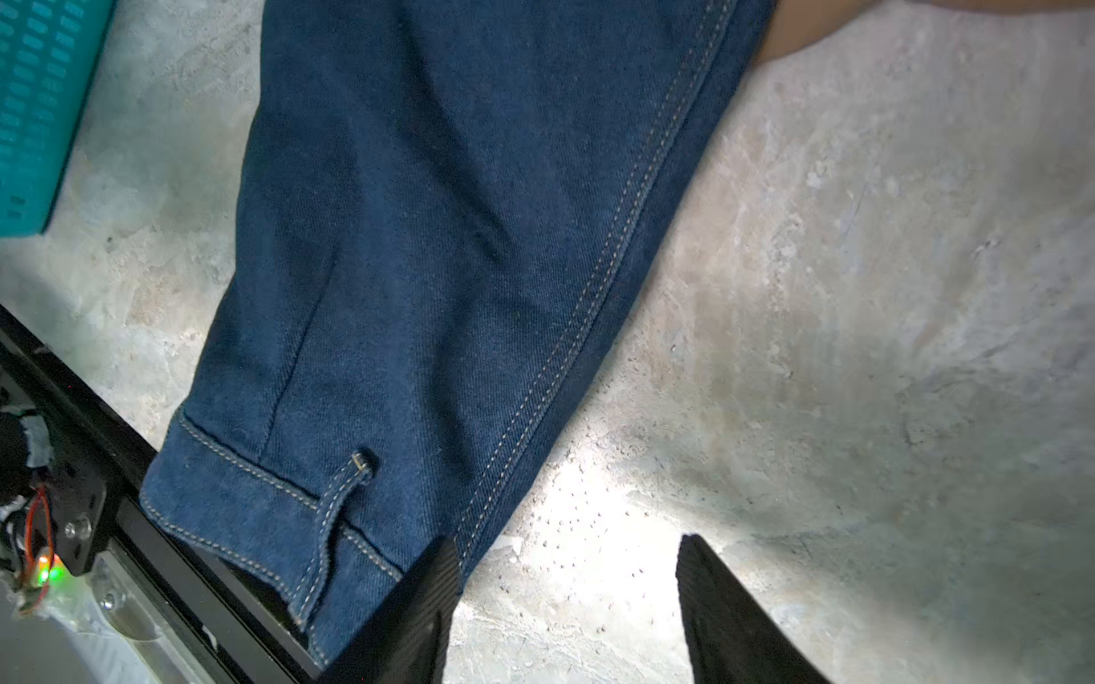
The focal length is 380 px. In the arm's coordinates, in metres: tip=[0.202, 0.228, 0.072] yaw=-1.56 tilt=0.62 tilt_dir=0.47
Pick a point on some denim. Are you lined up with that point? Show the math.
Denim: at (477, 143)
Spot straight below the gripper: (600, 488)
Error right in the image ≈ -0.049 m
Error up in the image ≈ 0.134 m
Image right, in the arm's axes = (cos(yaw), sin(yaw)) = (cos(-1.56), sin(-1.56)) = (0.011, -1.000)
Image up, in the arm's axes = (-sin(yaw), cos(yaw)) = (1.000, 0.011)
Move = error right × image right + error up × image up = -0.049 × (0.011, -1.000) + 0.134 × (1.000, 0.011) = (0.133, 0.050) m
Target = tip + move = (0.202, 0.228) + (0.133, 0.050) = (0.335, 0.278) m
Distance to move = √(0.133² + 0.050²) = 0.142 m
Lined up (within 0.02 m)? 0.142 ≥ 0.02, so no
